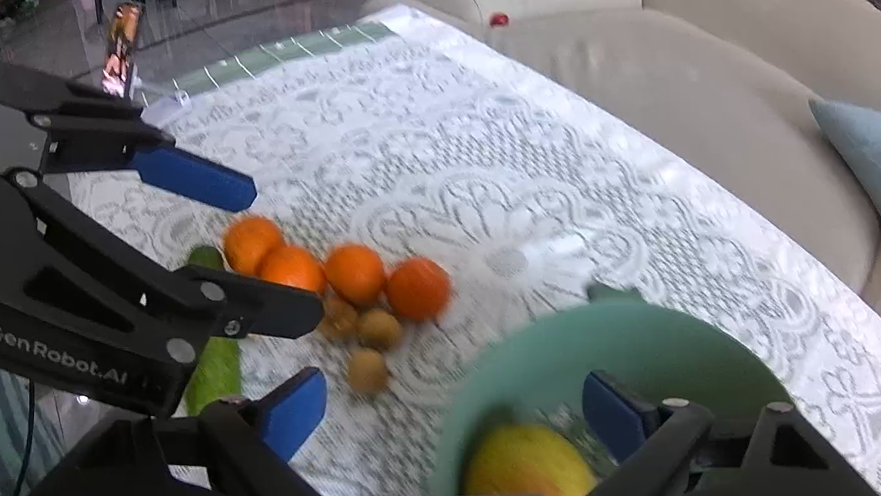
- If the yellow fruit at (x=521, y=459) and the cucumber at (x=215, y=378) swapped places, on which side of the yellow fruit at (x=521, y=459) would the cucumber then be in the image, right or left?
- Right.
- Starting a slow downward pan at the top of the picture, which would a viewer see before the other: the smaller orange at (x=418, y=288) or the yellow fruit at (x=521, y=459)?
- The smaller orange.
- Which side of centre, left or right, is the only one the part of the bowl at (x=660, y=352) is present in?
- Right.
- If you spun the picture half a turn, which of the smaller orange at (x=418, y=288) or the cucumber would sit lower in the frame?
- The smaller orange.
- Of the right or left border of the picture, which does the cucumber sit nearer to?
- Left.
